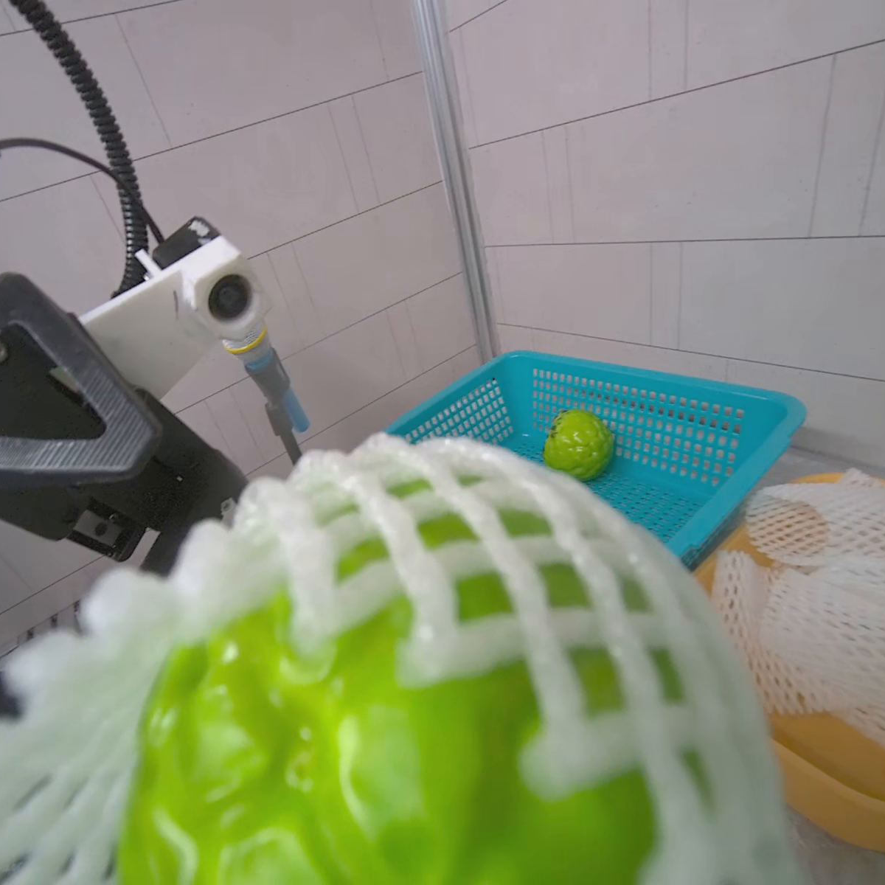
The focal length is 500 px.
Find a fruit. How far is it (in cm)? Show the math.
Location: (577, 450)
Endpoints: (550, 432), (611, 456)
Size in pixels = √((611 − 550)² + (456 − 432)²) = 66 px
Actual size ≈ 7.0 cm
Distance = focal length × actual size / size in pixels = 500 × 7.0 / 66 = 53.0 cm
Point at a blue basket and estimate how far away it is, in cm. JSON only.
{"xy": [700, 434], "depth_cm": 49.7}
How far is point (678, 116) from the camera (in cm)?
50.3
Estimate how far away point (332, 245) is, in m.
0.722
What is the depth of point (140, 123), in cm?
57.3
